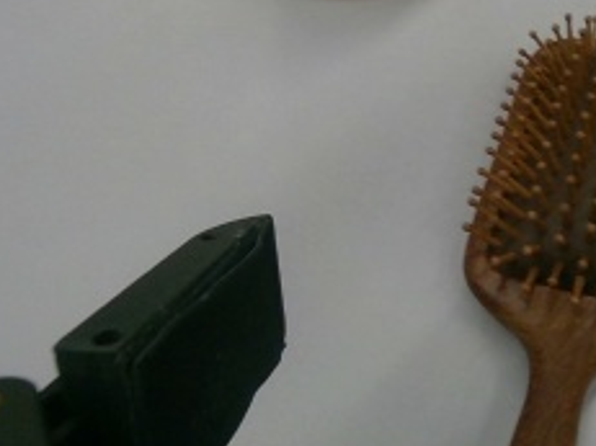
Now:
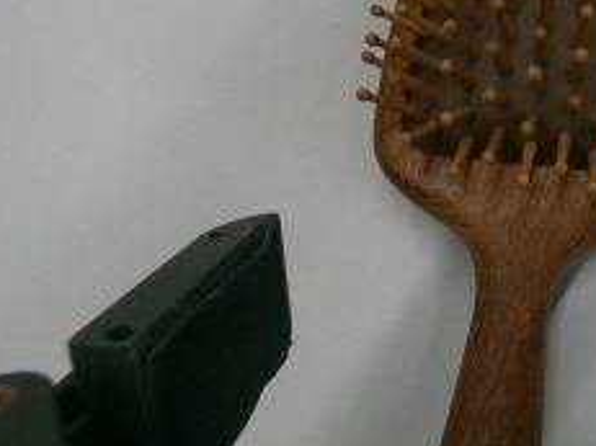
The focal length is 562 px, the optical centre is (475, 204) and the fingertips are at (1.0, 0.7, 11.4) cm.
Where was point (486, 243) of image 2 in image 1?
[540, 347]
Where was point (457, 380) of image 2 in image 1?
out of view
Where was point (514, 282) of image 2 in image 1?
[559, 378]
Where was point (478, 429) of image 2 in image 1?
out of view
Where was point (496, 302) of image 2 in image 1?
[544, 392]
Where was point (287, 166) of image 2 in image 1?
[390, 271]
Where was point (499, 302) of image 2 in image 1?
[546, 391]
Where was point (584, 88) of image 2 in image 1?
out of view
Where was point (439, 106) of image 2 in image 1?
[519, 242]
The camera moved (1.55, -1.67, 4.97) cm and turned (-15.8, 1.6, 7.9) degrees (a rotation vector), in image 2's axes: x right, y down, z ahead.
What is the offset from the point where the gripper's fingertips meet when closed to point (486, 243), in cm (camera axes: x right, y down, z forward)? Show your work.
In image 1: (540, 347)
Lens distortion: small
Without the rotation = (540, 347) rotated by (15.8, -1.6, -7.9) degrees = (530, 181)
Shift in y = 181 - 243 = -62 px
Pixels from centre = 181 - 204 = -23 px
Depth = (focal length * move down - pixels from centre * move ahead) / shift = (562 * (-1.67) - (-23) * 4.97) / (-62) = (-938.54 - (-114.31)) / (-62) = -824.23 / (-62) = 13.3 cm
Right of the camera = (x - centre x) * depth / focal length = (486 - 475) * 13.3 / 562 = 0.3 cm
Down from the camera = (y - centre y) * depth / focal length = (243 - 204) * 13.3 / 562 = 0.9 cm
Offset = (right, down, depth) - fingertips = (0.3, 0.9, 13.3) - (1.0, 0.7, 11.4) = (-0.7, 0.2, 1.9) cm
Between the fingers? no
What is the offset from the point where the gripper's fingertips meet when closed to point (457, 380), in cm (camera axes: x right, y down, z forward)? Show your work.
In image 1: out of view, so can't triangulate
Depth ≈ 12.8 cm
Right of the camera = (x - centre x) * depth / focal length = (457 - 475) * 12.8 / 562 = -0.4 cm
Down from the camera = (y - centre y) * depth / focal length = (380 - 204) * 12.8 / 562 = 4.0 cm
Offset = (right, down, depth) - fingertips = (-0.4, 4.0, 12.8) - (1.0, 0.7, 11.4) = (-1.4, 3.3, 1.4) cm
Between the fingers? no
